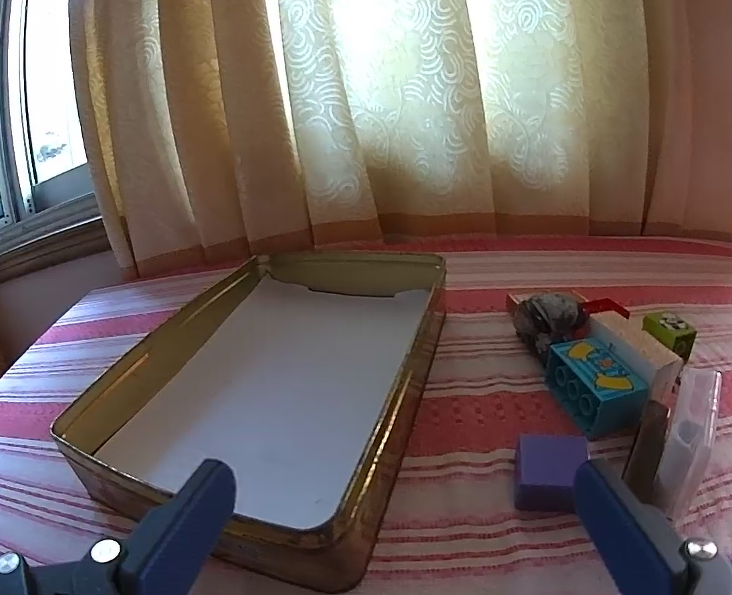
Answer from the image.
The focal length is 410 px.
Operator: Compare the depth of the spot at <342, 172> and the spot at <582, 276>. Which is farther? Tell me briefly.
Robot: The spot at <342, 172>, I'd say.
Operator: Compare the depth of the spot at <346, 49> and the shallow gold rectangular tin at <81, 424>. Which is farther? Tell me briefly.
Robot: The spot at <346, 49>, I'd say.
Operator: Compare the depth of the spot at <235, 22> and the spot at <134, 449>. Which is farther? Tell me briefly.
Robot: The spot at <235, 22>, I'd say.
